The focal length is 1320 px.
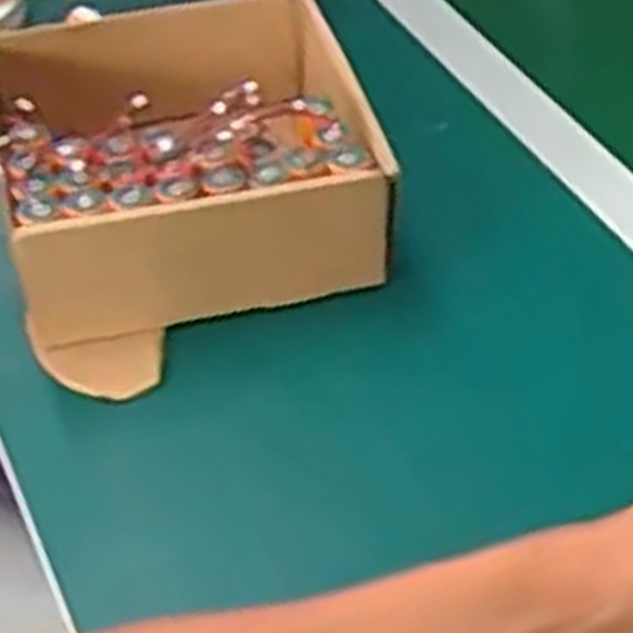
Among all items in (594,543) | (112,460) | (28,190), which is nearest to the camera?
(594,543)

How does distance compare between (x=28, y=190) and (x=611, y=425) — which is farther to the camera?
(x=611, y=425)

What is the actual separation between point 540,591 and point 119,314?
0.34 meters

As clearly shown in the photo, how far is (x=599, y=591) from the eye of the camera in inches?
15.60

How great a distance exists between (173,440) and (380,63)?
291mm

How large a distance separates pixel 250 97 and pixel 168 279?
103mm

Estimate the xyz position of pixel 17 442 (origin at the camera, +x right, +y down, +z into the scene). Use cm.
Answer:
(-16.4, 7.0, 74.6)

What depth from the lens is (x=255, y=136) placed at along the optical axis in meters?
0.68

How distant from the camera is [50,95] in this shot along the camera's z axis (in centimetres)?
81.1

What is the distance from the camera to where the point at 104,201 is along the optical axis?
654 mm

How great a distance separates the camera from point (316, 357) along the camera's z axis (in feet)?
2.44

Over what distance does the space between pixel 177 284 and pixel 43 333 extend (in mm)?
76

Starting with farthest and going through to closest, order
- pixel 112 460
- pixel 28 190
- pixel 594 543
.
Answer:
1. pixel 112 460
2. pixel 28 190
3. pixel 594 543

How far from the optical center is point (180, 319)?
0.69m

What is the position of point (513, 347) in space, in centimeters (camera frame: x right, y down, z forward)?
(11.4, 1.7, 76.1)

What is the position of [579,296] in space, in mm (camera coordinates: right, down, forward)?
(149, -12, 744)

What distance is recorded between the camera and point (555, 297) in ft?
2.45

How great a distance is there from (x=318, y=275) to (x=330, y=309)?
3.7 cm

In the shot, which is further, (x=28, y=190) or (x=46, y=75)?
(x=46, y=75)

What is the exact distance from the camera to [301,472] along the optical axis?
76.5cm

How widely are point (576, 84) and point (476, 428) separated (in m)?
1.26

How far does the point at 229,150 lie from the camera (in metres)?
0.68

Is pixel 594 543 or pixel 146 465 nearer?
pixel 594 543
